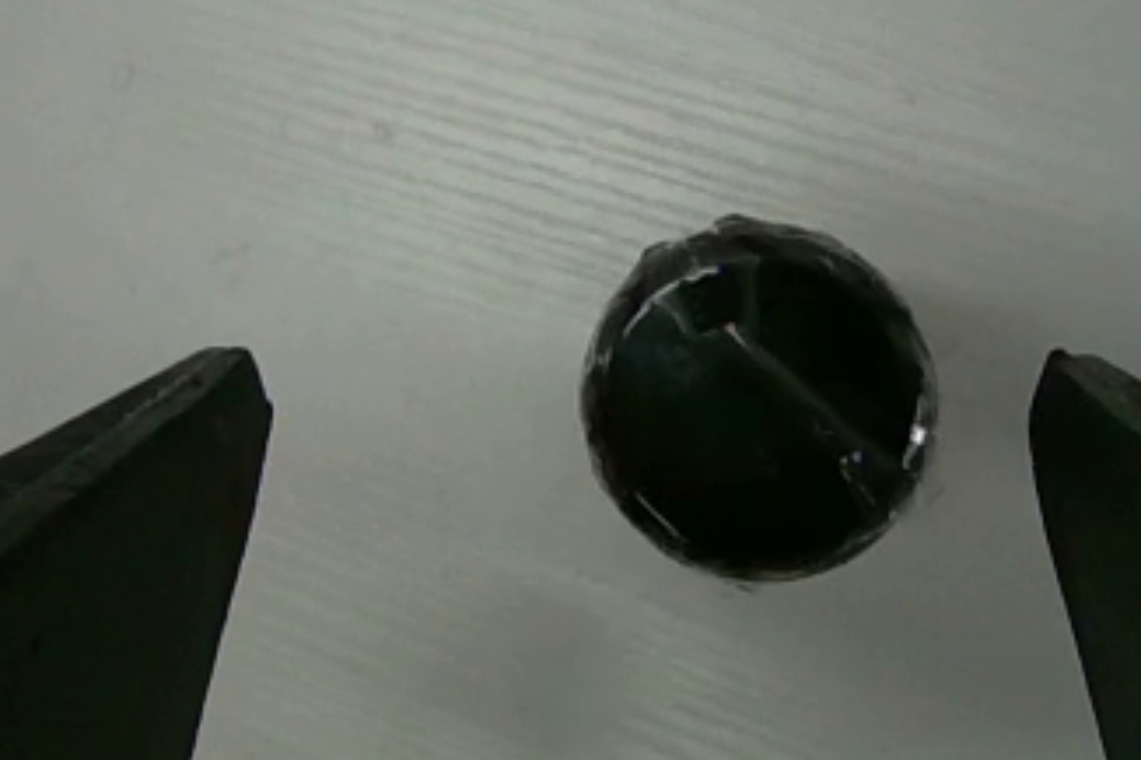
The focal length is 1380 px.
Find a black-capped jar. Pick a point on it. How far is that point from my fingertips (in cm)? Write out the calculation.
Where the fingertips would meet: pixel (638, 380), depth ~ 14.9 cm
Black-capped jar: pixel (757, 397), depth ~ 15.5 cm
Forward = object depth - fingertip depth = 15.5 - 14.9 = 0.6 cm
Right of the fingertips ~ 1.3 cm
Down from the fingertips ~ 0.3 cm
Distance = sqrt(forward**2 + right**2 + down**2) = sqrt(0.6**2 + 1.3**2 + 0.3**2) = 1.5 cm
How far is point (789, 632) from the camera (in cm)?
25.6
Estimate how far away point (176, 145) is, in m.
0.28
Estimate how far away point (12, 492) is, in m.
0.10
